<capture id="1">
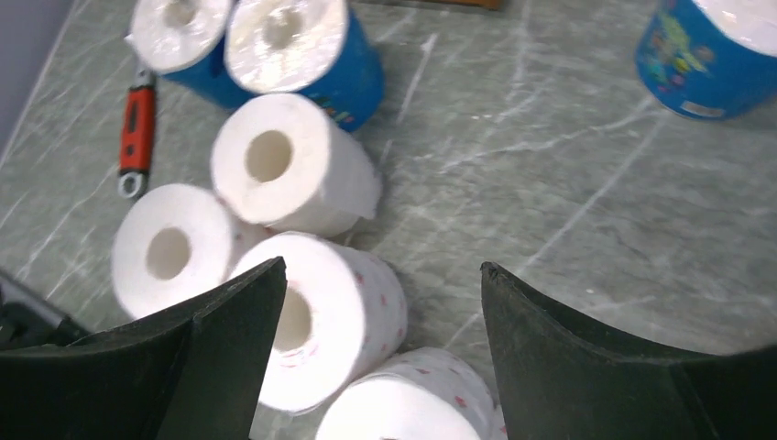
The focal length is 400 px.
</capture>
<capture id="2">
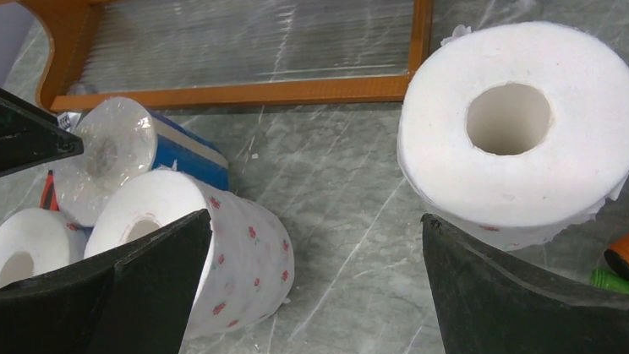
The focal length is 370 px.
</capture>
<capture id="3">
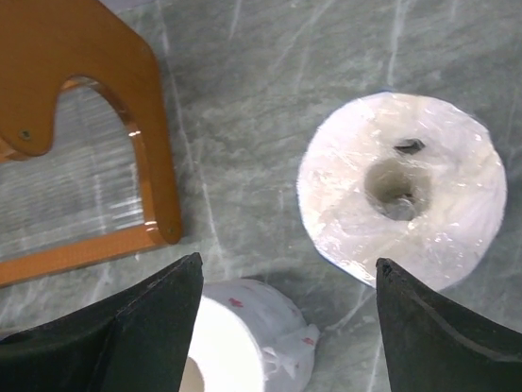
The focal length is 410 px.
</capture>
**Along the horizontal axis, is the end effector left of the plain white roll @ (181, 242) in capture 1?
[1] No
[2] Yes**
1

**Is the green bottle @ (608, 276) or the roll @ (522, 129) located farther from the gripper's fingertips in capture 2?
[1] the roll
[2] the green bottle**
2

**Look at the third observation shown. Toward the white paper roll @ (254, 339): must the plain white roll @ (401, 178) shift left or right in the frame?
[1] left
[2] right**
1

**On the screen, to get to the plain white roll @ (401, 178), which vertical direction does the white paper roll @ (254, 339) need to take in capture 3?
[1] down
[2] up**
2

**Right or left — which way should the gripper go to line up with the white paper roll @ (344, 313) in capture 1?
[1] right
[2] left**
2

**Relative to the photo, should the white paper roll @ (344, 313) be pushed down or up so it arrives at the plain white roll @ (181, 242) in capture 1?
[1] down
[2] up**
2

